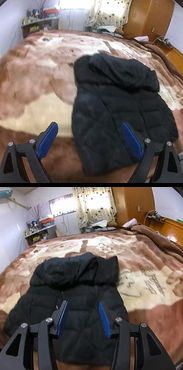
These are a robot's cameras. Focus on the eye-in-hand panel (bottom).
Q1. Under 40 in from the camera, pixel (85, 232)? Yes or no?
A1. No

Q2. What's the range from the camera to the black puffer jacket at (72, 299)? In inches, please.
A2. Close to 12.8 in.

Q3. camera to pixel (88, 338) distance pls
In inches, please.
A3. The depth is 8.1 in.

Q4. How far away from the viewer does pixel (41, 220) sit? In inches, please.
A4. Somewhere near 58.7 in.

